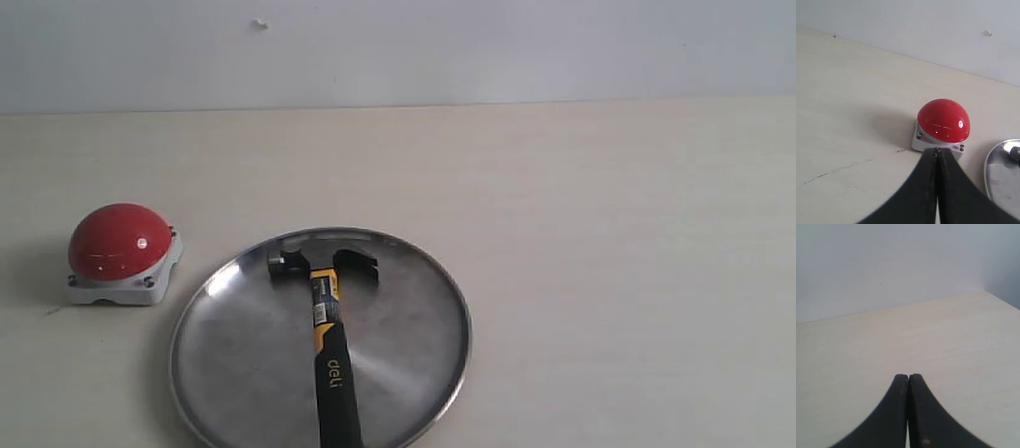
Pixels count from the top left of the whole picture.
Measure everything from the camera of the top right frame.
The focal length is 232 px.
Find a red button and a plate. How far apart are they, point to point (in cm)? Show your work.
Red button: pixel (943, 120), depth ≈ 34.9 cm
Plate: pixel (1003, 184), depth ≈ 36.6 cm
Offset across the image ≈ 13.7 cm
Depth offset = 36.6 - 34.9 = 1.7 cm
Total distance = sqrt(offset across the image^2 + depth offset^2) = sqrt(13.7^2 + 1.7^2) = 13.8 cm
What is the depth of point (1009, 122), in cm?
52.9
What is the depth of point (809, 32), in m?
0.620
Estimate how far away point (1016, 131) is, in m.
0.510
